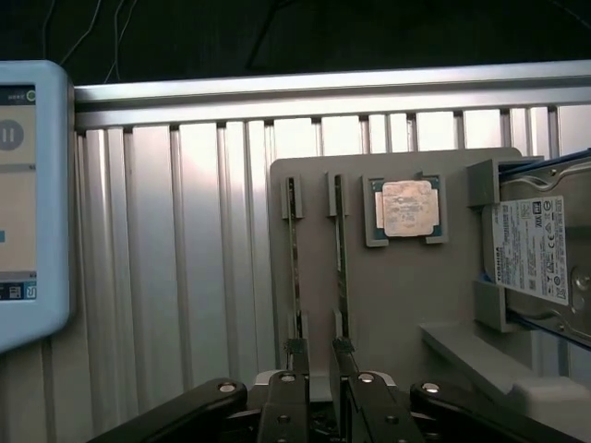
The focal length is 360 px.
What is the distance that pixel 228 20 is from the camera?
3.757 ft

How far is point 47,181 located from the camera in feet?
0.895

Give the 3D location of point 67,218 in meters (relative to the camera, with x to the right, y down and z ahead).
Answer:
(-0.174, -0.006, 0.277)

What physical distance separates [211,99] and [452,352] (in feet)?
0.878

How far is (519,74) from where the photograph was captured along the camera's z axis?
0.999 feet

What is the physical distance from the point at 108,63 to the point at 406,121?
3.895 ft

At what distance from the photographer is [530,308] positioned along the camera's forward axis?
0.770 feet

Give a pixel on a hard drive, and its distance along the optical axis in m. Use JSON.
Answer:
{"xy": [540, 262], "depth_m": 0.220}

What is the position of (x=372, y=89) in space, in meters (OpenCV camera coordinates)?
(0.066, -0.116, 0.306)

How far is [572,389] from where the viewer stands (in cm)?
16.3

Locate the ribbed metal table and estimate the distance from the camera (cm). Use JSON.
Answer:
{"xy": [184, 278], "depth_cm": 30.5}

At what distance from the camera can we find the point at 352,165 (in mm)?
297

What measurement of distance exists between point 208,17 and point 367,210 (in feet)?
3.716

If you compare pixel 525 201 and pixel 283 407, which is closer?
pixel 283 407

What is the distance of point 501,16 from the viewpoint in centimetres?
114.9

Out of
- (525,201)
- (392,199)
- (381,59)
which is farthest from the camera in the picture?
(381,59)

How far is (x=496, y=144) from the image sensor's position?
303 mm

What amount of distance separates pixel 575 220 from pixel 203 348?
0.897ft

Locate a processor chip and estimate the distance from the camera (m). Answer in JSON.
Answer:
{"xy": [406, 209], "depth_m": 0.283}

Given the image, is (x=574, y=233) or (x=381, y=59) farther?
(x=381, y=59)
